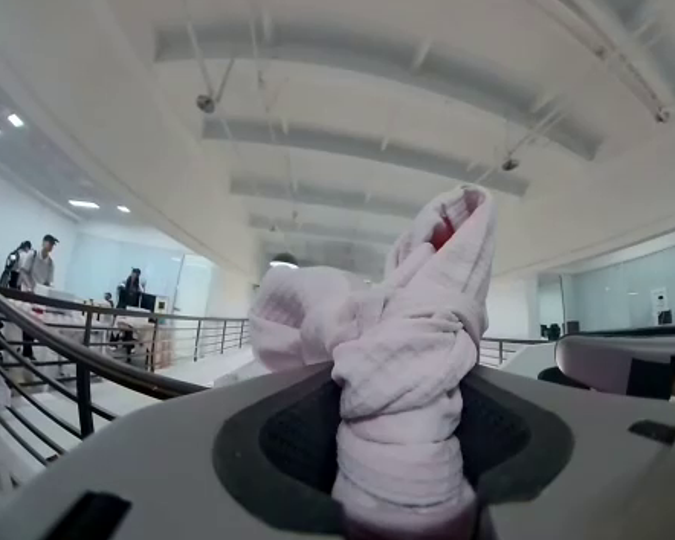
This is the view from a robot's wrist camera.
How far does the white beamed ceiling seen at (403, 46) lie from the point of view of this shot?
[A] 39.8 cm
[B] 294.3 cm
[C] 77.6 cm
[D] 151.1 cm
[D] 151.1 cm
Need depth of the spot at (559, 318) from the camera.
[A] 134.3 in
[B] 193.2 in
[A] 134.3 in
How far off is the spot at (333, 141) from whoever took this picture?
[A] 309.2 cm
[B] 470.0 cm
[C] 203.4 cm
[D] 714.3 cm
[A] 309.2 cm
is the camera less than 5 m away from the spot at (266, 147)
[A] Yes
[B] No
[A] Yes
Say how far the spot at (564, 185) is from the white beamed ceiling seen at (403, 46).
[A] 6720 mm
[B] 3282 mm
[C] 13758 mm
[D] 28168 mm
[B] 3282 mm
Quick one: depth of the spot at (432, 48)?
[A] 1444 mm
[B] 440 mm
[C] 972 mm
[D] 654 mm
[A] 1444 mm
